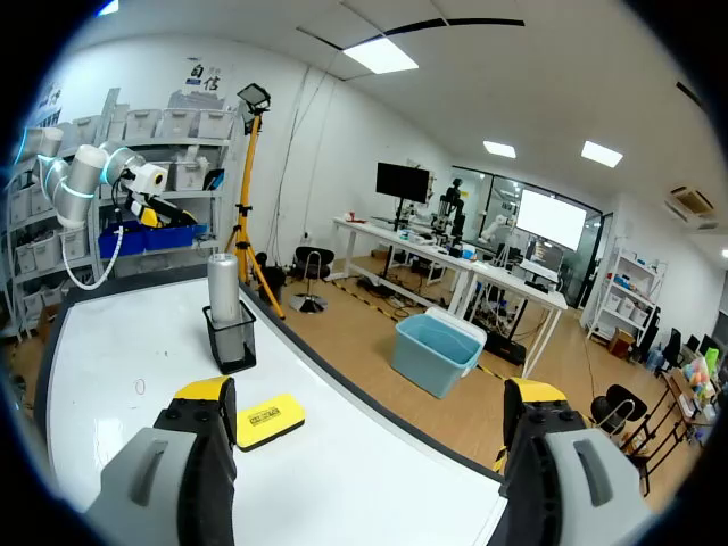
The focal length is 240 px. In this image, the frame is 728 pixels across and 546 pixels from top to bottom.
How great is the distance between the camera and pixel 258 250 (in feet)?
8.382

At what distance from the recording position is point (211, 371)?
0.323 m

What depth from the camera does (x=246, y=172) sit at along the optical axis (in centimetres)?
160.9

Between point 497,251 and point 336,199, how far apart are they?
2.226 metres

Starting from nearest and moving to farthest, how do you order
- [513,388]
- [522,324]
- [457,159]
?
[513,388], [522,324], [457,159]

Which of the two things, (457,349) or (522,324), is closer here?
(457,349)

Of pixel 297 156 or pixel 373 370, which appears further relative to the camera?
pixel 297 156

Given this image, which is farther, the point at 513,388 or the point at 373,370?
the point at 373,370

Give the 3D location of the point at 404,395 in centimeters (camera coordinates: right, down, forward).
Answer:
(21.6, 73.8, 137.9)

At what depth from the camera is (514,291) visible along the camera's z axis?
1.443 m

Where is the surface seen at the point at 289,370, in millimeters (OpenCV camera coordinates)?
(-143, 163, 388)

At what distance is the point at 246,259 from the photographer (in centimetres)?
185.0

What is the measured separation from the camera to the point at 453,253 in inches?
73.40

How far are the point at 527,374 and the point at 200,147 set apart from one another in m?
3.213

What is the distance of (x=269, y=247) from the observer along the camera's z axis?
264.6 cm

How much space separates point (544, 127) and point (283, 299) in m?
3.956

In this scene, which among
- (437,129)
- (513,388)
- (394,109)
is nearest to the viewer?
(513,388)

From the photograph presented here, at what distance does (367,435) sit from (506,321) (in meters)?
2.684

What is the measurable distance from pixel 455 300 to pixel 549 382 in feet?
4.133

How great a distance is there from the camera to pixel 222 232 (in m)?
2.101

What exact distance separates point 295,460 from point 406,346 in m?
1.281

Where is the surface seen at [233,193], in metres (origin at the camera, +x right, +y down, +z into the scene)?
(-1.403, -0.869, 2.074)

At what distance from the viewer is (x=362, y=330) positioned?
2016 millimetres
